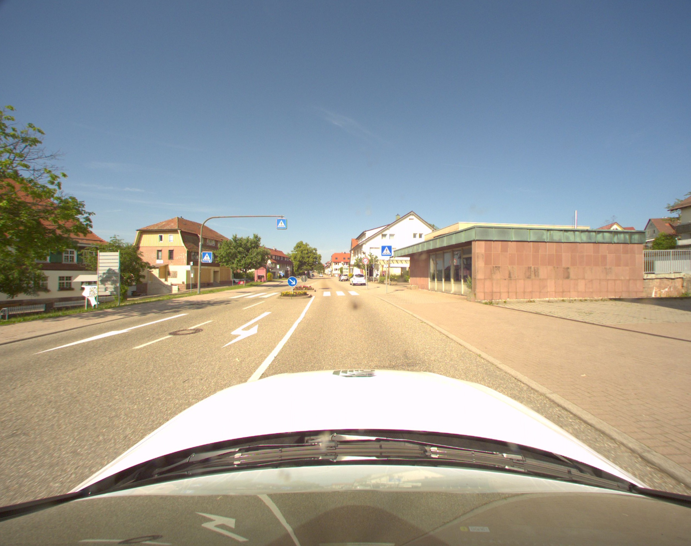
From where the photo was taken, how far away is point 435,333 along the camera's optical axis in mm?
6251

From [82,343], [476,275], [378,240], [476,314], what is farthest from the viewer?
[378,240]

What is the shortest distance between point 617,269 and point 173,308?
21.8 m

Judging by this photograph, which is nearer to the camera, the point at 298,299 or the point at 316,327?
the point at 316,327

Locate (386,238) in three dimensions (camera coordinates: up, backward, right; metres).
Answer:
(6.07, -47.80, 6.72)

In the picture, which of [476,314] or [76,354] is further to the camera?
[476,314]

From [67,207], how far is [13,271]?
30.4 metres

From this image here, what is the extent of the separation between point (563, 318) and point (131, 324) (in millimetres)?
13430

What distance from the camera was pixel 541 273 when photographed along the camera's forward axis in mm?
12370

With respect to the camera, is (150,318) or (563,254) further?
(563,254)

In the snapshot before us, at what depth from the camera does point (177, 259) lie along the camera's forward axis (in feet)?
155

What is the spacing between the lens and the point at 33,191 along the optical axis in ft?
25.1

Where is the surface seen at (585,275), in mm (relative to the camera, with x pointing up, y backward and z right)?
(-195, -12657, 11501)

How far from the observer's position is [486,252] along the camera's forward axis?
39.5 ft

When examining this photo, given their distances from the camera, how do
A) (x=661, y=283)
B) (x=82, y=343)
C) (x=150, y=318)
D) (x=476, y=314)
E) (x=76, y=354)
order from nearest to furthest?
1. (x=76, y=354)
2. (x=82, y=343)
3. (x=476, y=314)
4. (x=150, y=318)
5. (x=661, y=283)

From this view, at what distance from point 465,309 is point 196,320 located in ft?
32.2

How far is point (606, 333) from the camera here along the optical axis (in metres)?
5.81

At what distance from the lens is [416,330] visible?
21.8 feet

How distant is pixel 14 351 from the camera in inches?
214

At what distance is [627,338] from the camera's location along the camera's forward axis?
5.39 m

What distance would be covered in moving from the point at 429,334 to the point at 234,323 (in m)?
5.78

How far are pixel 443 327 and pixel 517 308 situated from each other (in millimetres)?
4832

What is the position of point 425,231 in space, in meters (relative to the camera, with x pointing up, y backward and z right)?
(7.43, -48.40, 14.07)
